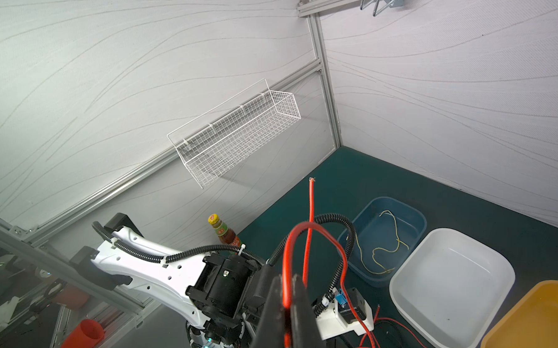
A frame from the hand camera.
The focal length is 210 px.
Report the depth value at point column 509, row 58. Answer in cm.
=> 41.2 centimeters
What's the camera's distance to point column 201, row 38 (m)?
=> 0.598 meters
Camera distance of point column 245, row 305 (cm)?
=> 30.5 centimeters
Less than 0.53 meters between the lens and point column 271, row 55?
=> no
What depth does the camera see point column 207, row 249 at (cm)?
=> 36.5 centimeters
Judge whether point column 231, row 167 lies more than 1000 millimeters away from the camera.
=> no
